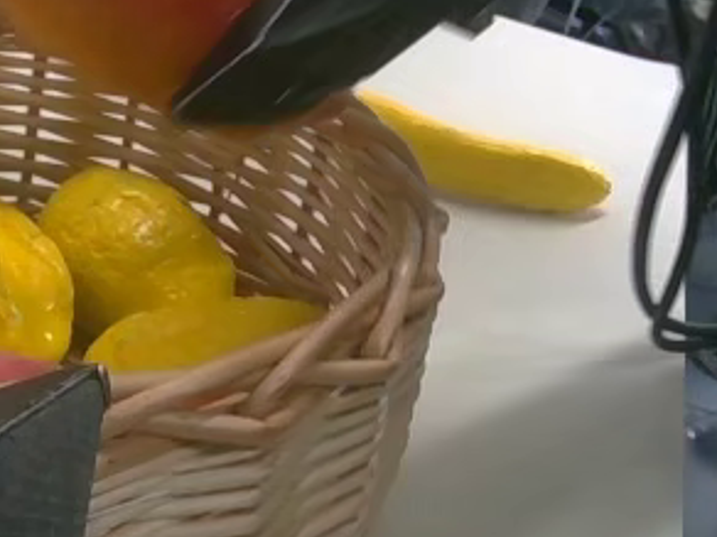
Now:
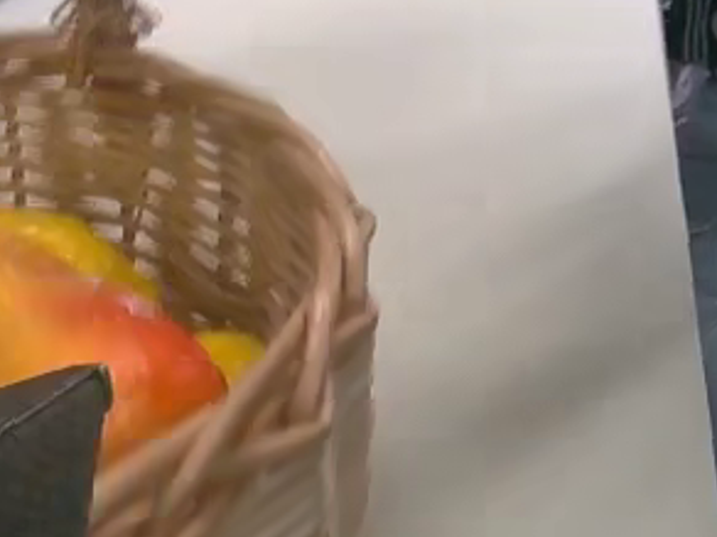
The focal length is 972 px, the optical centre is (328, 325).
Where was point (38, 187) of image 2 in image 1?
[142, 157]
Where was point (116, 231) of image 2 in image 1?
[204, 208]
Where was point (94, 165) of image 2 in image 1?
[197, 147]
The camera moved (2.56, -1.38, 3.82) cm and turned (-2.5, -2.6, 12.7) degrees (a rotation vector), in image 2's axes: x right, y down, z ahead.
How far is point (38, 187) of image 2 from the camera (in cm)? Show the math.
In image 1: (142, 157)
Lens distortion: small
Corrected for the turn = (142, 157) rotated by (2.5, 2.6, -12.7) degrees = (149, 155)
Parallax in x = 149 - 38 = 111 px
Pixels from centre = 149 - 328 = -179 px
Depth = (focal length · move right - pixels from centre · move ahead) / parallax = (972 · 2.56 - (-179) · 3.82) / 111 = (2488.32 - (-683.78)) / 111 = 3172.1 / 111 = 28.6 cm
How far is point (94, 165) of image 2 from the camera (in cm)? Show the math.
In image 1: (197, 147)
Lens distortion: small
Corrected for the turn = (197, 147) rotated by (2.5, 2.6, -12.7) degrees = (200, 133)
Parallax in x = 200 - 94 = 106 px
Pixels from centre = 200 - 328 = -128 px
Depth = (focal length · move right - pixels from centre · move ahead) / parallax = (972 · 2.56 - (-128) · 3.82) / 106 = (2488.32 - (-488.96)) / 106 = 2977.28 / 106 = 28.1 cm
